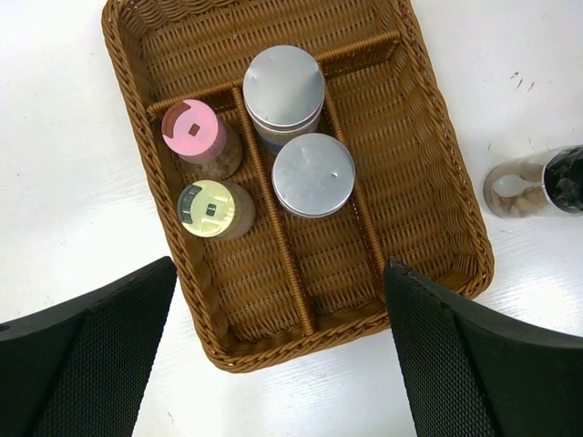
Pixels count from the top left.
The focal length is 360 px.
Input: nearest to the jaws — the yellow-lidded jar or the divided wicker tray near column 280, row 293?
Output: If you compare the yellow-lidded jar and the divided wicker tray, the one nearest the gripper jaws is the yellow-lidded jar.
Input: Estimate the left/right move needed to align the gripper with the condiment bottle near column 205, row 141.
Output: The horizontal offset in the image from the tool tip to the condiment bottle near column 205, row 141 is 6.5 cm left.
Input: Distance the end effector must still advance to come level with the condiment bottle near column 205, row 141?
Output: For the fingertips to be even with the condiment bottle near column 205, row 141, the arm must advance 15.2 cm.
